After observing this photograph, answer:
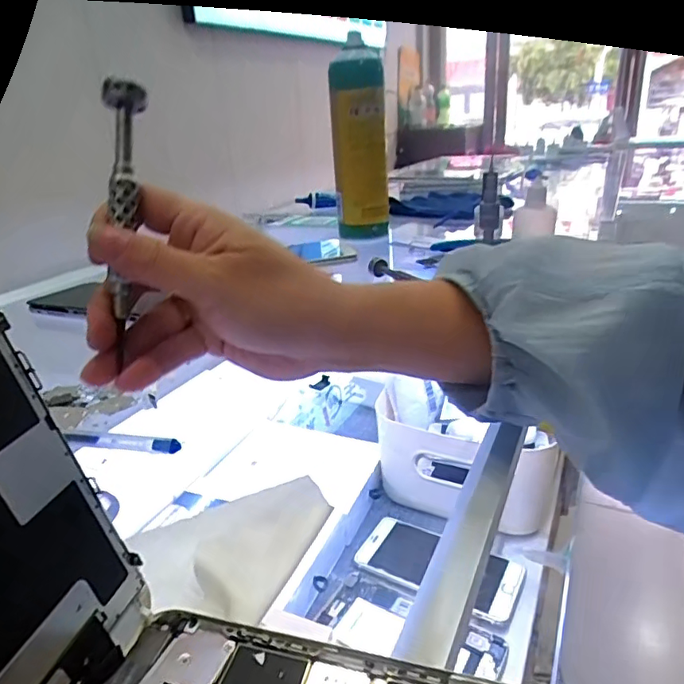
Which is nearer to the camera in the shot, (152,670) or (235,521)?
(152,670)

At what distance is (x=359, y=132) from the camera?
60.8cm

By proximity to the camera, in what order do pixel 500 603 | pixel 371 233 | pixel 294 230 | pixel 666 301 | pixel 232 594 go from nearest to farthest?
pixel 232 594 → pixel 666 301 → pixel 500 603 → pixel 371 233 → pixel 294 230

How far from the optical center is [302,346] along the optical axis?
0.773 feet

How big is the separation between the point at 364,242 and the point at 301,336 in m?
0.442

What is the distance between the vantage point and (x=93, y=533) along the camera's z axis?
0.147 metres

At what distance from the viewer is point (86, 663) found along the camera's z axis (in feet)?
0.453

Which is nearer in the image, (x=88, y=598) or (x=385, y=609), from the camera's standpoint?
(x=88, y=598)

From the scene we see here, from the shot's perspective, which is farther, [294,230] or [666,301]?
[294,230]

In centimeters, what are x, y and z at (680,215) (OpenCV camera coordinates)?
(139.6, -52.0, 218.3)

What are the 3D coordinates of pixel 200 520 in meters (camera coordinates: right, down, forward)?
(-0.056, 0.071, 0.210)

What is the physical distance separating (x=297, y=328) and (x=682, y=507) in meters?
0.217

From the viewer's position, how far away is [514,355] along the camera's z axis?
0.717 ft

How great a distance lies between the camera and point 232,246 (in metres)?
0.223

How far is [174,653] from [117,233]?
0.156m

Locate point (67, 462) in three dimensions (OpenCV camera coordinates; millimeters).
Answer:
(-74, 33, 143)

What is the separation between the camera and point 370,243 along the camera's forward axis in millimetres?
658

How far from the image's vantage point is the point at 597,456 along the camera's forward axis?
22.0 centimetres

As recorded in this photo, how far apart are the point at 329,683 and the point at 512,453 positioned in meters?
0.138

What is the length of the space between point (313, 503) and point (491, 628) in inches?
12.91

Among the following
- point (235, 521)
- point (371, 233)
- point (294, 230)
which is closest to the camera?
point (235, 521)

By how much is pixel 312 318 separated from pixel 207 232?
5.8cm

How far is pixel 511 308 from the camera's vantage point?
0.713 feet
